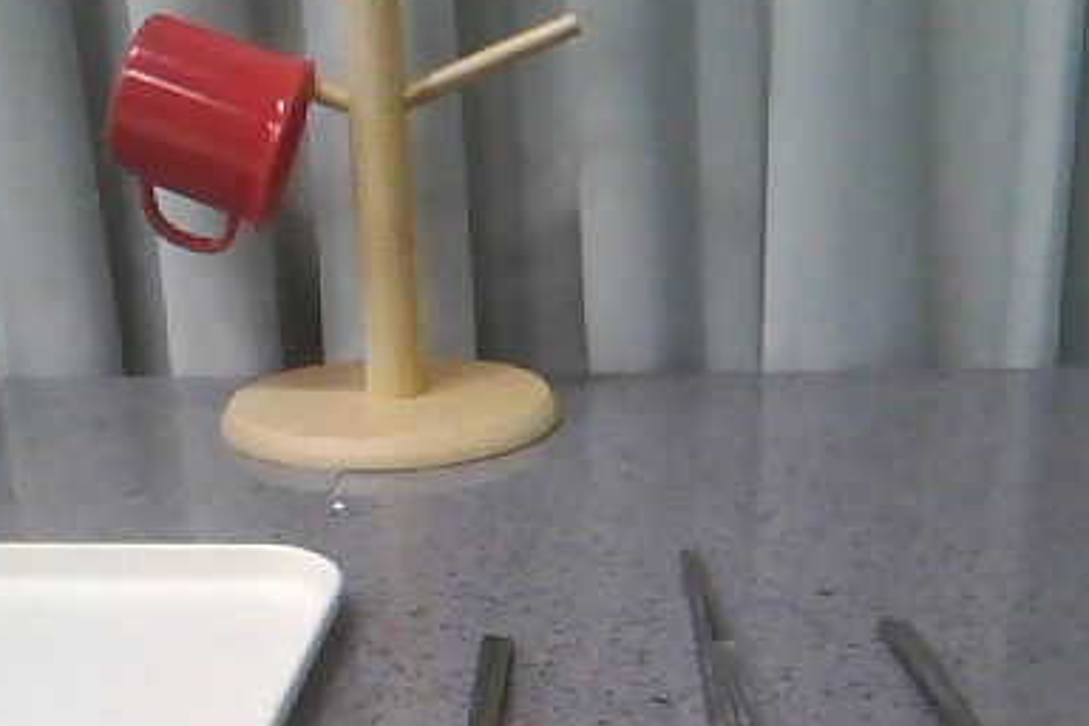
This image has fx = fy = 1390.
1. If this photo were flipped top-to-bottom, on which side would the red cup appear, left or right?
left
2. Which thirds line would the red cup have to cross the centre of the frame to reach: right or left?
right
